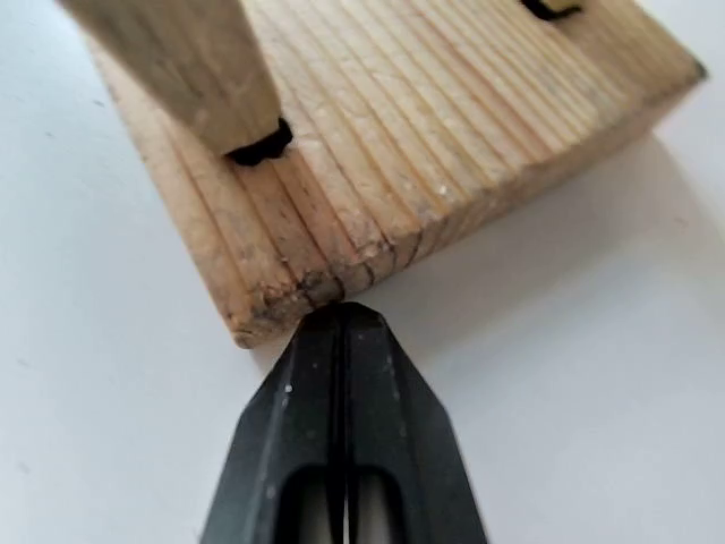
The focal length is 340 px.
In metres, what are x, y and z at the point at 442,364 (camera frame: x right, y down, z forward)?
(0.024, 0.020, 0.095)

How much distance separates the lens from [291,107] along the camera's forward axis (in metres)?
0.09

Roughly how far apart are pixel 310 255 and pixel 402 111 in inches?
1.84

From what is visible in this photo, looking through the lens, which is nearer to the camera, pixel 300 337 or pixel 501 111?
pixel 300 337

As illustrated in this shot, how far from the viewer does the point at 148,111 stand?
8.9cm

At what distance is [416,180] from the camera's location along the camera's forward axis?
0.277 feet

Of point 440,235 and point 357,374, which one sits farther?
point 440,235

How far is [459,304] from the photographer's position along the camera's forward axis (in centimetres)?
10.0

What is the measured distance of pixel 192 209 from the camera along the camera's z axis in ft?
0.26

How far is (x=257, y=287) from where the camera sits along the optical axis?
0.07 metres

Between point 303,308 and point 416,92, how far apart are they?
6.5 cm

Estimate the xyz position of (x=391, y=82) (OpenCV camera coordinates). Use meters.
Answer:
(0.010, -0.056, 0.093)

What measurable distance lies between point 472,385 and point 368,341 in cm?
3.9

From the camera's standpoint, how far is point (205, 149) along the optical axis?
8.5cm

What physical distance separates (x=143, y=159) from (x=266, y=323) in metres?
0.05

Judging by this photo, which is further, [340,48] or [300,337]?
[340,48]

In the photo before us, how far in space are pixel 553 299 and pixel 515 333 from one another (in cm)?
1.6

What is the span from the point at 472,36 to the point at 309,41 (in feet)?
0.16

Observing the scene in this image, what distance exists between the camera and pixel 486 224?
0.351ft

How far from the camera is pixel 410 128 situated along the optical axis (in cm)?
8.9

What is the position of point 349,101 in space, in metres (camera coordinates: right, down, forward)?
(-0.001, -0.050, 0.090)
